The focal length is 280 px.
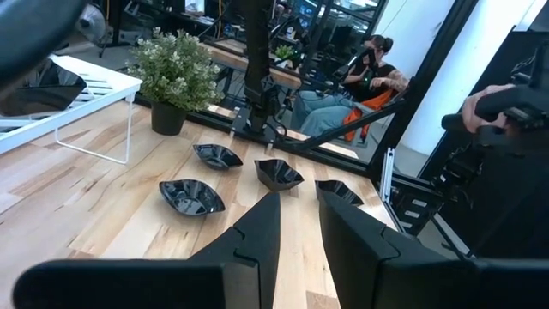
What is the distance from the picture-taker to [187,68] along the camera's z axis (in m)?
0.553

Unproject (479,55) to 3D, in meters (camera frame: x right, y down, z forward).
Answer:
(2.211, -1.112, 2.999)

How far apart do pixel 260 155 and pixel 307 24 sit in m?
2.472

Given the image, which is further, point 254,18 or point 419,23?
point 419,23

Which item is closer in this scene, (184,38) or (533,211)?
(184,38)

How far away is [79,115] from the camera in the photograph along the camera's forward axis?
31.3 cm

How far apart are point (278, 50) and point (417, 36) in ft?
7.978

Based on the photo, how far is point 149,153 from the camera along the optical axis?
1.825 ft

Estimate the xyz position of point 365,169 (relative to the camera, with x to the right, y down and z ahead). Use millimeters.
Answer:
(258, 35, 801)

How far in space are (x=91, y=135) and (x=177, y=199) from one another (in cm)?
26.3

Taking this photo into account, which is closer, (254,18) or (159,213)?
(159,213)

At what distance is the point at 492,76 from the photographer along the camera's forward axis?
2.409 meters

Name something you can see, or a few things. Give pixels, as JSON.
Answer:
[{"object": "seated person", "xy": [364, 81]}]

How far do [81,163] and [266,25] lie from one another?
17.32 inches

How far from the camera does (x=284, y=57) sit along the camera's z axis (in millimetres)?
2066

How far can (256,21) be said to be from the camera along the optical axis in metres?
0.572

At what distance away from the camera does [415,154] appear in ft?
11.664

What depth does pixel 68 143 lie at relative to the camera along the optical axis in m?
0.496
